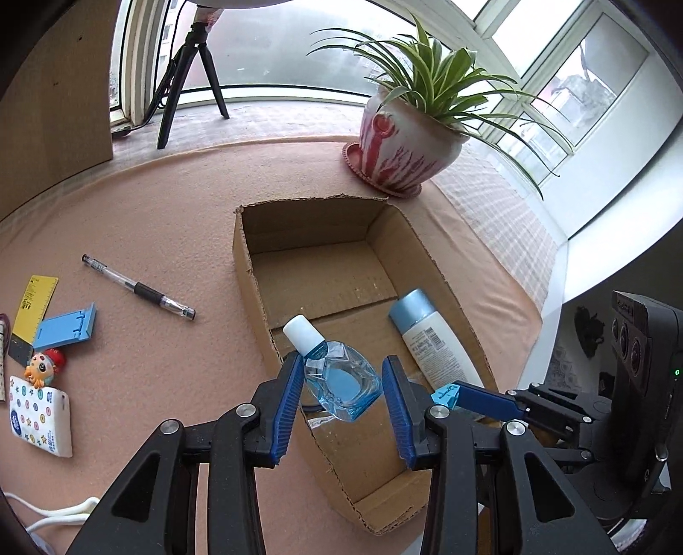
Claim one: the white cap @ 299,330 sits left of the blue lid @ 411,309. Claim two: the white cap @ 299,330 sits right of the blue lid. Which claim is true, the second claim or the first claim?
the first claim
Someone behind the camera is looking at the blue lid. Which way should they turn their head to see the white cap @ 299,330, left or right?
left
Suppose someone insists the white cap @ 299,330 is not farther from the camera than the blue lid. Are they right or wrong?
right
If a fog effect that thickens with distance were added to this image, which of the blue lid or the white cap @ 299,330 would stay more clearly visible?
the white cap
